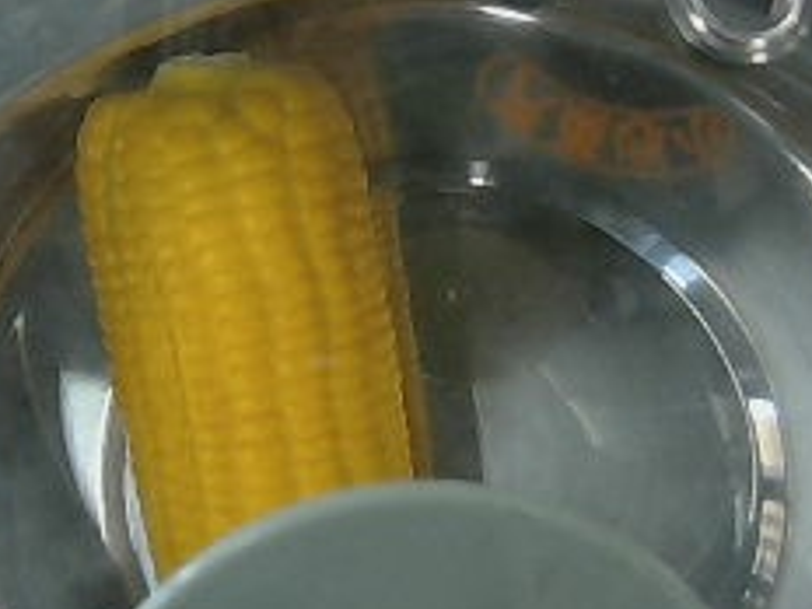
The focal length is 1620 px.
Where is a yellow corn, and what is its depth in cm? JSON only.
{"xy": [239, 246], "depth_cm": 25.1}
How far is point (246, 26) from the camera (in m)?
0.23
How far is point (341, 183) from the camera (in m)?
0.25
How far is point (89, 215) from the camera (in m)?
0.25
